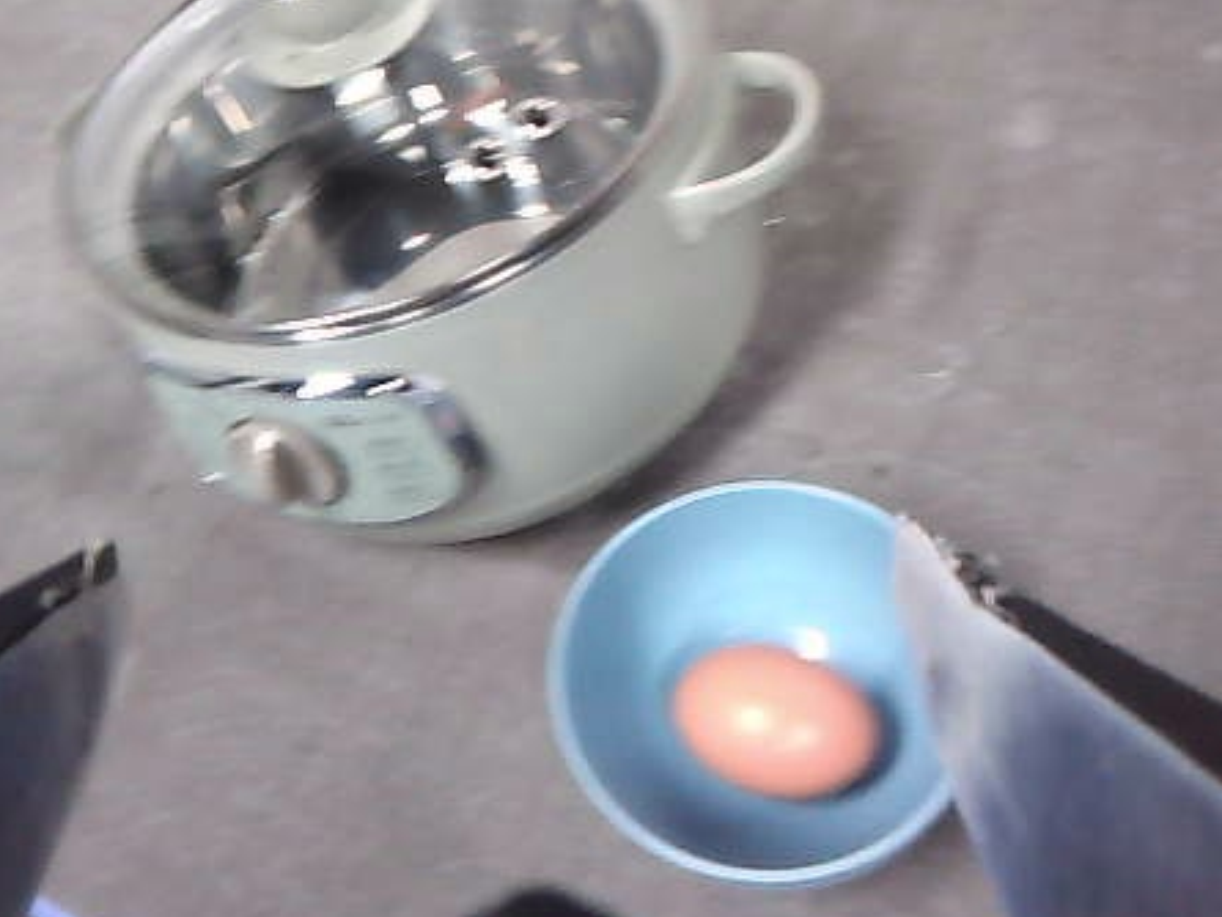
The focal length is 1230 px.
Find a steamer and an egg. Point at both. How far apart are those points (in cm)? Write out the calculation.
Steamer: pixel (531, 372), depth ≈ 38.7 cm
Egg: pixel (781, 715), depth ≈ 35.4 cm
Gap in the image plane ≈ 12.0 cm
Depth gap = 38.7 − 35.4 = 3.3 cm
Total distance = √(gap in the image plane² + depth gap²) = √(12.0² + 3.3²) = 12.4 cm
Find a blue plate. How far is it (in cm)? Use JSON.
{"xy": [616, 781], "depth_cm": 35.1}
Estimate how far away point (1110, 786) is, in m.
0.096
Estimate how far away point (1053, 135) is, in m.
0.525
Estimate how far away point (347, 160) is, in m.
0.529
